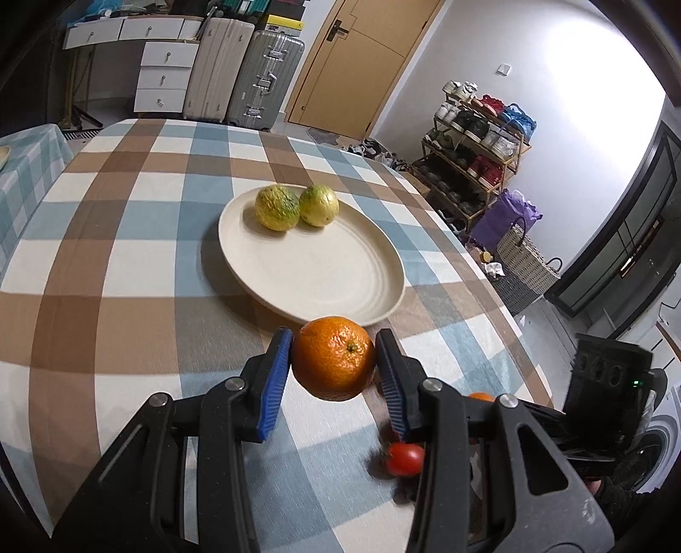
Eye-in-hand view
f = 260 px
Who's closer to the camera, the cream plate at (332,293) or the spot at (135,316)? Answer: spot at (135,316)
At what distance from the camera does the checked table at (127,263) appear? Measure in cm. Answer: 19.4
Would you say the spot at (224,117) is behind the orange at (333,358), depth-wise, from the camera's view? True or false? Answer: true
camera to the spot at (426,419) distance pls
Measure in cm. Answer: 6.4
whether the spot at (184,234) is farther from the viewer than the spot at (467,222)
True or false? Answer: false
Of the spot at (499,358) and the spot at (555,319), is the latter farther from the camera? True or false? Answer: true
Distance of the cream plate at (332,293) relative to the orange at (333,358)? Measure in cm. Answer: 18.2
